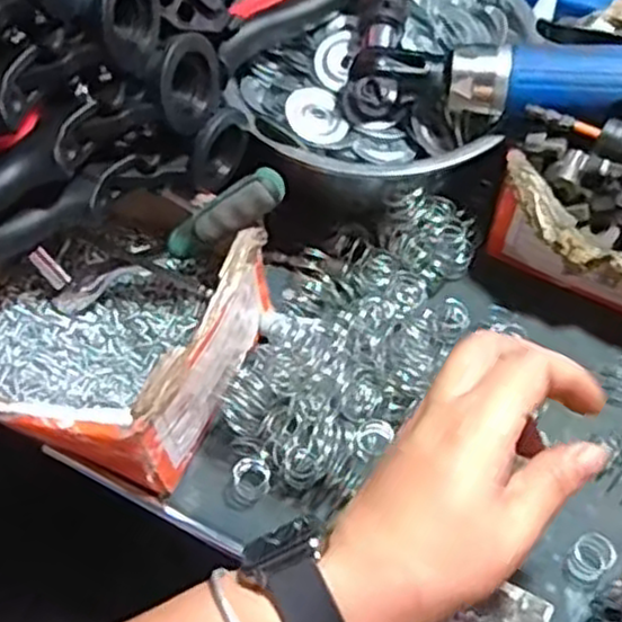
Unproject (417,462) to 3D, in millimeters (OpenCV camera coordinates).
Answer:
(41, 58, 304)

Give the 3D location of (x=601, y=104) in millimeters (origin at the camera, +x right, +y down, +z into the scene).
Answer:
(142, -101, 407)

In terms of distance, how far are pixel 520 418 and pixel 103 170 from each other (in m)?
0.24

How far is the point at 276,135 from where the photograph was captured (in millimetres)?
445

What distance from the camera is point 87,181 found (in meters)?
0.40

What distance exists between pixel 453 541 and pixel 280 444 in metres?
0.14

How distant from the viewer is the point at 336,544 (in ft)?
0.99

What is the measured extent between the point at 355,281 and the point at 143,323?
124mm

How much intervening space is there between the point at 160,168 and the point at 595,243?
0.754 feet

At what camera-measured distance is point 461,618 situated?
375mm

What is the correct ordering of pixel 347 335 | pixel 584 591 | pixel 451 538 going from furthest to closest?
pixel 347 335, pixel 584 591, pixel 451 538

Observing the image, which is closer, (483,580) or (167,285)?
(483,580)

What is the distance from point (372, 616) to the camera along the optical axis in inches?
11.21

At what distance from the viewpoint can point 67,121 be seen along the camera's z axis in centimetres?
37.5

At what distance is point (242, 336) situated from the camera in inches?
16.58

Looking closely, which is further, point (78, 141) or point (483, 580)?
point (78, 141)

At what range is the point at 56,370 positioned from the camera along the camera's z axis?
428 millimetres

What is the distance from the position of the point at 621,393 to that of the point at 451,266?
0.387 ft

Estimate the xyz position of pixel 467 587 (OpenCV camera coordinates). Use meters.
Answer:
(0.057, 0.101, 0.290)

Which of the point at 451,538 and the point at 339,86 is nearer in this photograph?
the point at 451,538

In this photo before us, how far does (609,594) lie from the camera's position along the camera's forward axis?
1.251ft

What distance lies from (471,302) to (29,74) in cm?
27.0

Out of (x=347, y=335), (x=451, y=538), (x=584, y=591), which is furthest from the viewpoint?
(x=347, y=335)
